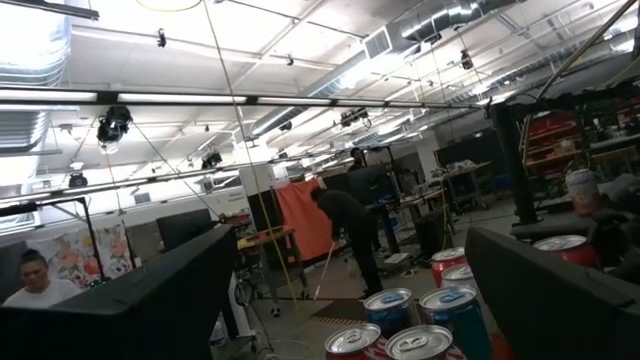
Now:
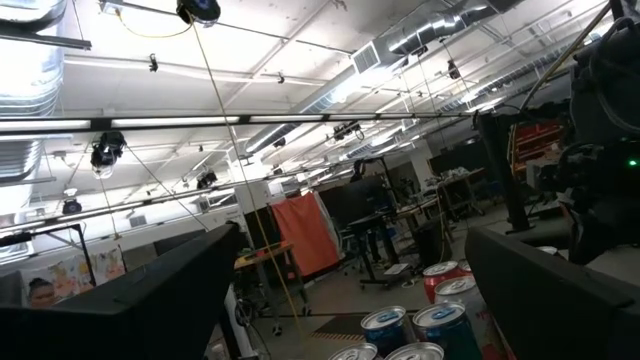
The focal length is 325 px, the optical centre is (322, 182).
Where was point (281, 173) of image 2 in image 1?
[286, 157]
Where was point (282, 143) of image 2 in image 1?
[288, 127]
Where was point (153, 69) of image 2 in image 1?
[161, 45]
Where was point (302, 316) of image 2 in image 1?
[301, 299]
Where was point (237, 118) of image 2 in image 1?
[245, 98]
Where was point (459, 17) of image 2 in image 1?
[476, 4]
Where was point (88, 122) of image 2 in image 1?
[95, 95]
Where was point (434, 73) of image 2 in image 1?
[446, 62]
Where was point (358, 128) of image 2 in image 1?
[366, 115]
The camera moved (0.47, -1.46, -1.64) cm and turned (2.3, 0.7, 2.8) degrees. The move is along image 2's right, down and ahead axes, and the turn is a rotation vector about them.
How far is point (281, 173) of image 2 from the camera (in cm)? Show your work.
Match in image 1: (286, 157)
Lens distortion: small
Without the rotation = (286, 157) rotated by (-2.3, -0.7, -2.8) degrees = (281, 172)
Shift in y = 172 − 173 = -1 px, too small to triangulate
Depth ≈ 529.5 cm
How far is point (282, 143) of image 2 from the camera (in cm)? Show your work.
Match in image 1: (288, 127)
Lens distortion: small
Without the rotation = (288, 127) rotated by (-2.3, -0.7, -2.8) degrees = (282, 142)
Shift in y = 142 − 143 = -1 px, too small to triangulate
Depth ≈ 527.0 cm
